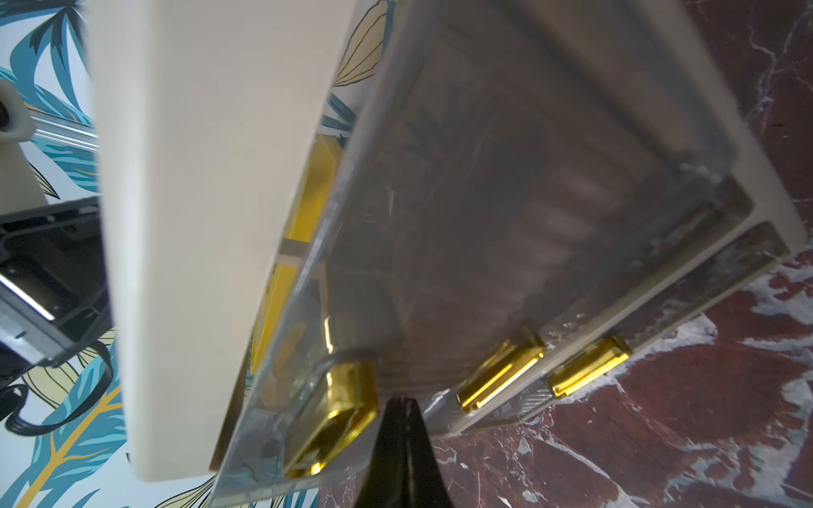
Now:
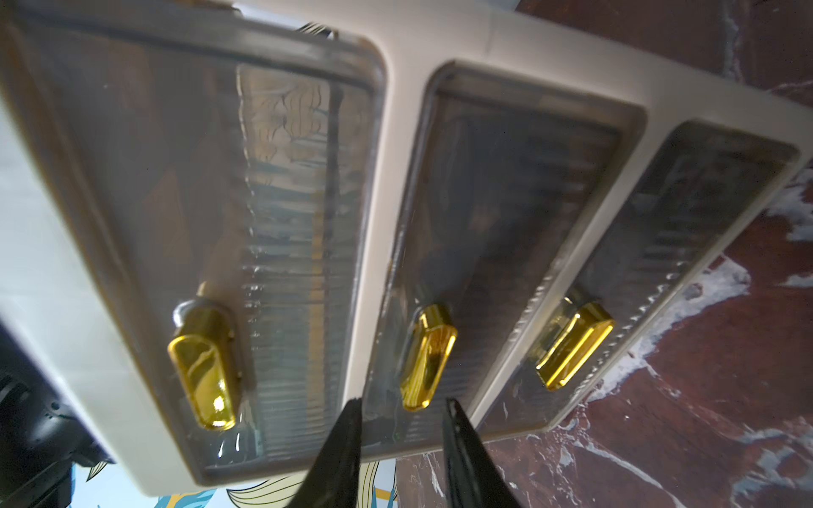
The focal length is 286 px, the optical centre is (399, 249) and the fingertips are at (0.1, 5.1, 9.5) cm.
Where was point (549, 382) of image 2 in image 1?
[557, 392]
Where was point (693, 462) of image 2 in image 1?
[640, 461]
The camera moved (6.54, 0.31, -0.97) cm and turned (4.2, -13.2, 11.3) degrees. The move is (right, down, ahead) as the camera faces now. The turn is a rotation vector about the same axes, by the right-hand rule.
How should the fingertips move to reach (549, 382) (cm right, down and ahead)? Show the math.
Match in image 1: (557, 392)
Lens distortion: small
Without the rotation = (557, 392) rotated by (-4.2, 13.2, -11.3) degrees = (703, 401)
Parallax in x = 703 - 549 = 154 px
Pixels from centre = 703 - 399 = 304 px
Depth = (focal length · move right - pixels from centre · move ahead) / parallax = (286 · 6.54 - 304 · (-0.97)) / 154 = (1870.44 - (-294.88)) / 154 = 2165.32 / 154 = 14.1 cm
Right of the camera ≈ 7.5 cm
Down from the camera ≈ 6.1 cm
Offset = (right, down, depth) - fingertips = (7.5, 6.1, 14.1) - (0.1, 5.1, 9.5) = (7.4, 1.0, 4.6) cm
Between the fingers? no
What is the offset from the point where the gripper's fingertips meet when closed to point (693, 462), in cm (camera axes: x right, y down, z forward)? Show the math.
Match in image 1: (640, 461)
Lens distortion: small
Without the rotation = (640, 461) rotated by (-4.2, 13.2, -11.3) degrees = (869, 490)
Parallax in x = 869 - 693 = 176 px
Pixels from centre = 869 - 399 = 470 px
Depth = (focal length · move right - pixels from centre · move ahead) / parallax = (286 · 6.54 - 470 · (-0.97)) / 176 = (1870.44 - (-455.9)) / 176 = 2326.34 / 176 = 13.2 cm
Right of the camera ≈ 13.7 cm
Down from the camera ≈ 9.2 cm
Offset = (right, down, depth) - fingertips = (13.7, 9.2, 13.2) - (0.1, 5.1, 9.5) = (13.6, 4.1, 3.7) cm
Between the fingers? no
